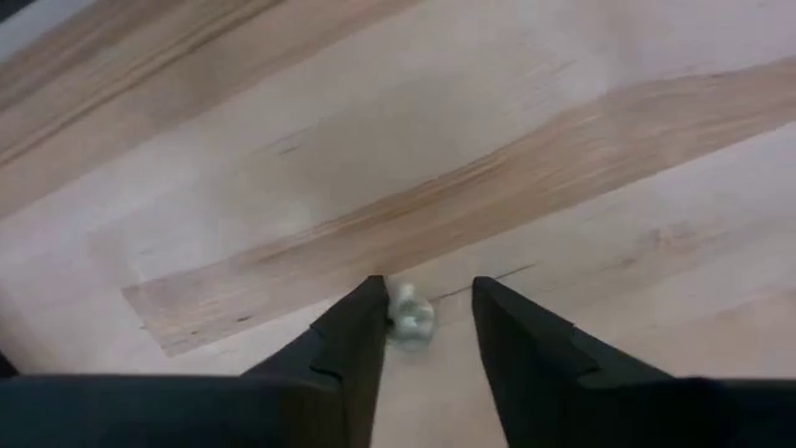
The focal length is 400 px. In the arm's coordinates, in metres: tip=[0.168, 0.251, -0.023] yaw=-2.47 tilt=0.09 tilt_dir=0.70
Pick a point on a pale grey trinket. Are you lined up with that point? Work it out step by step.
Pale grey trinket: at (409, 315)
Spot straight below the gripper: (437, 297)
Offset right in the image: about -0.006 m
Offset up in the image: about 0.004 m
Image right, in the arm's axes = (cos(yaw), sin(yaw)) = (cos(-2.47), sin(-2.47)) = (-0.783, -0.622)
Image up, in the arm's axes = (-sin(yaw), cos(yaw)) = (0.622, -0.783)
Move = offset right * image right + offset up * image up = -0.006 * (-0.783, -0.622) + 0.004 * (0.622, -0.783) = (0.007, 0.001) m
New position = tip + move = (0.168, 0.251) + (0.007, 0.001) = (0.175, 0.252) m
Length of the move = sqrt(0.007^2 + 0.001^2) = 0.007 m
Lined up (within 0.02 m)? 0.007 < 0.02, so yes
